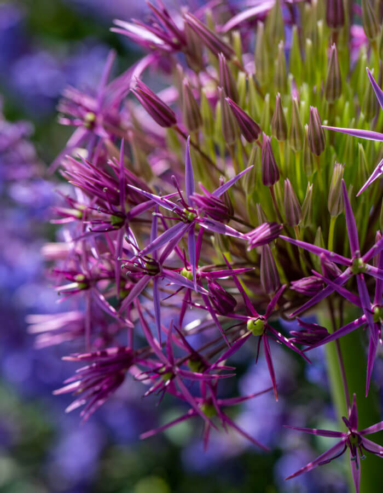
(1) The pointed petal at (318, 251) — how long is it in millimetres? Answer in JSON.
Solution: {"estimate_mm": 16}
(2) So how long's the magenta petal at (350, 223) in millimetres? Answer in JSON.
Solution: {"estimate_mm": 16}
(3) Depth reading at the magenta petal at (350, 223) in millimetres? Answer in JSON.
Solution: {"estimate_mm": 160}
